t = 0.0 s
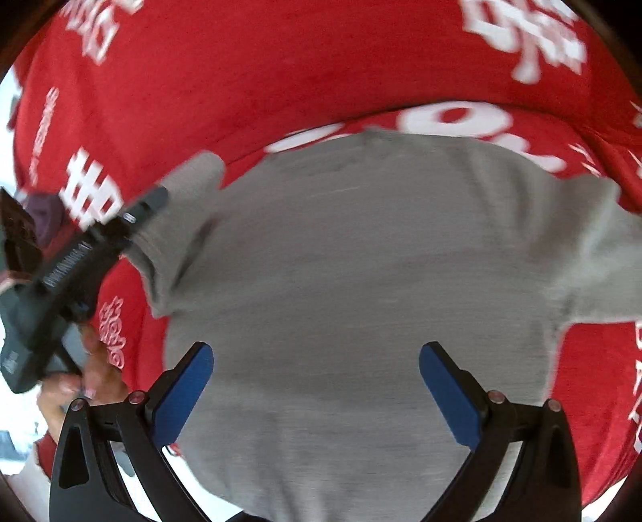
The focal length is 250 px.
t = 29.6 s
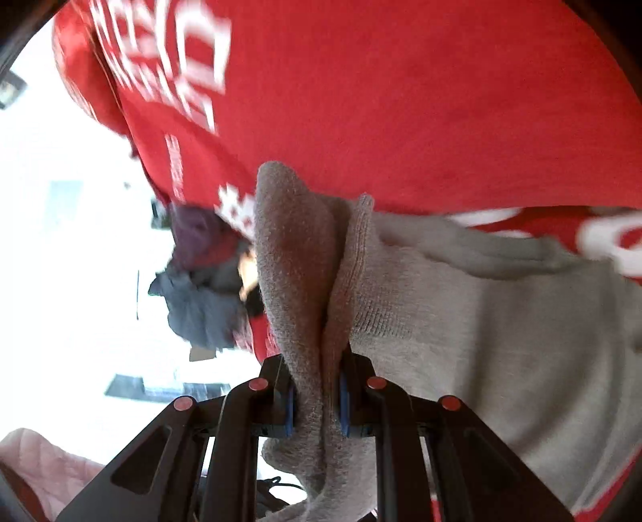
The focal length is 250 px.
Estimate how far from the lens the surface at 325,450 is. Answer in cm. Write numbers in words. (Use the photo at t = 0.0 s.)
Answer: sixteen centimetres
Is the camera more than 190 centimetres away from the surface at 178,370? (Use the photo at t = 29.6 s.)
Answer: yes
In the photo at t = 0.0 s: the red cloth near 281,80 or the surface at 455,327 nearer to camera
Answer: the surface at 455,327
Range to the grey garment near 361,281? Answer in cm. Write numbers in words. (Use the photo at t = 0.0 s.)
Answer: nineteen centimetres
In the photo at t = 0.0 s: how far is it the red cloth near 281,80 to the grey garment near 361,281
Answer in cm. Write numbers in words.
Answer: twenty-two centimetres
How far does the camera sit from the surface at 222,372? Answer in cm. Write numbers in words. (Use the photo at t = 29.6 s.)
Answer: three hundred seventeen centimetres
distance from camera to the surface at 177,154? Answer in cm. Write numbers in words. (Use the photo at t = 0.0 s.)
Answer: thirty-two centimetres
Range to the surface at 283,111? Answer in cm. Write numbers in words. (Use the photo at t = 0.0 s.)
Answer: twenty-five centimetres
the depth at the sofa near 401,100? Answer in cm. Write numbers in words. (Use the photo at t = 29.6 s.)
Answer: thirteen centimetres
